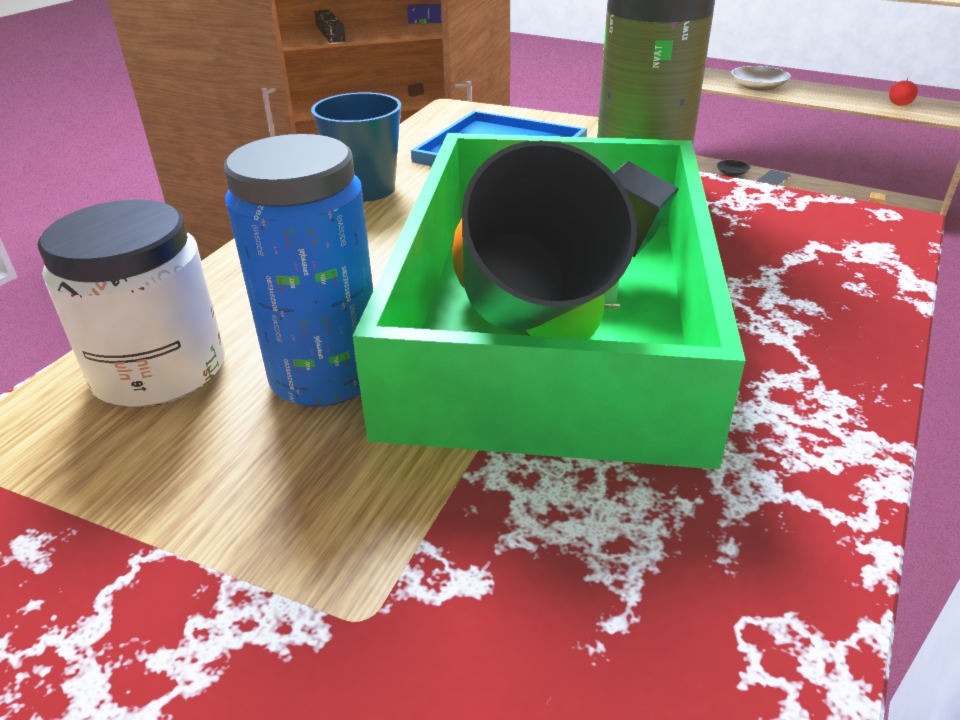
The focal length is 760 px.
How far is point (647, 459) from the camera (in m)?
0.423
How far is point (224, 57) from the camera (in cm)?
161.6
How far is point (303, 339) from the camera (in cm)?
43.3
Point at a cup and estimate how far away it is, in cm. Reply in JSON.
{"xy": [365, 136], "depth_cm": 66.3}
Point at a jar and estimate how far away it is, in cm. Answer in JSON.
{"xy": [302, 261], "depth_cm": 40.4}
